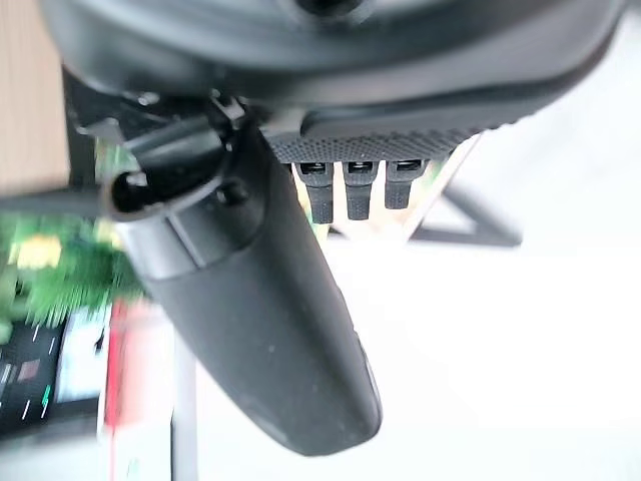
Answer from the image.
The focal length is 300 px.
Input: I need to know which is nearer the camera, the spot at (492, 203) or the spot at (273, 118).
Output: spot at (273, 118)
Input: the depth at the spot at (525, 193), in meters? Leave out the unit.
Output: 0.583
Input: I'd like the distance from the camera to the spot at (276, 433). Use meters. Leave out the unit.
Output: 0.084
